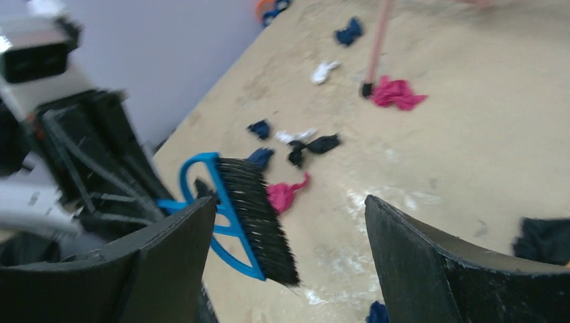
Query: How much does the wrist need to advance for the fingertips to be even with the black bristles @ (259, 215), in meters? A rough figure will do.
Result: 0.02 m.
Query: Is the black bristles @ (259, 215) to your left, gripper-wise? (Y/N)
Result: Y.
